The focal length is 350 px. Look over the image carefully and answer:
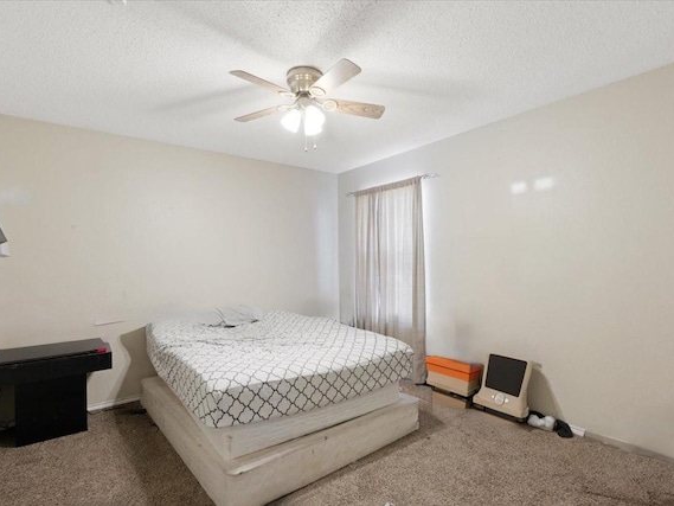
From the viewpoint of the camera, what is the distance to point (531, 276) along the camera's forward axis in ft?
9.02

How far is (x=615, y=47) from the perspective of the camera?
6.30ft

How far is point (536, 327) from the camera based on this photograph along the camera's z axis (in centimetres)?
271

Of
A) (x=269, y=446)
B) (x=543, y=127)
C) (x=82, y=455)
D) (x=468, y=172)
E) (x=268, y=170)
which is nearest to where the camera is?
(x=269, y=446)

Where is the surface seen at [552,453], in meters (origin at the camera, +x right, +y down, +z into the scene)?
(1.36, 1.27, 2.22)

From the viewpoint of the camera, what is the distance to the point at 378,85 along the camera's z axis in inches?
92.2

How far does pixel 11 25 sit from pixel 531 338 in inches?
146

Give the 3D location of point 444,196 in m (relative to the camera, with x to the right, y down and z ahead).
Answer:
(1.04, -0.55, 3.39)

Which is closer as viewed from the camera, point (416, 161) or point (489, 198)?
point (489, 198)

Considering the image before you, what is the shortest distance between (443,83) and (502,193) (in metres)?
1.12

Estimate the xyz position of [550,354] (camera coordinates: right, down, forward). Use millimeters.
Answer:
(1596, 763, 2633)

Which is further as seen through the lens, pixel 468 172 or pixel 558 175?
pixel 468 172

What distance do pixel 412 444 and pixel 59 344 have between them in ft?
9.04

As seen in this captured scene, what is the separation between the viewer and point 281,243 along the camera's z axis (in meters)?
4.21

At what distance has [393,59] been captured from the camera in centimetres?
203

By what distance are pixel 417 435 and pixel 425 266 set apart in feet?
5.30

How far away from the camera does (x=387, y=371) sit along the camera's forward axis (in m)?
2.33

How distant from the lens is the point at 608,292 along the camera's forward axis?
2355 mm

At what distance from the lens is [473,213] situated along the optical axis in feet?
10.4

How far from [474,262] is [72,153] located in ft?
11.8

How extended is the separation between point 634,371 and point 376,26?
258 centimetres

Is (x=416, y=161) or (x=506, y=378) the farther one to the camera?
(x=416, y=161)

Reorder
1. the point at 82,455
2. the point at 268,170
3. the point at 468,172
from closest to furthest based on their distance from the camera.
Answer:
the point at 82,455 < the point at 468,172 < the point at 268,170
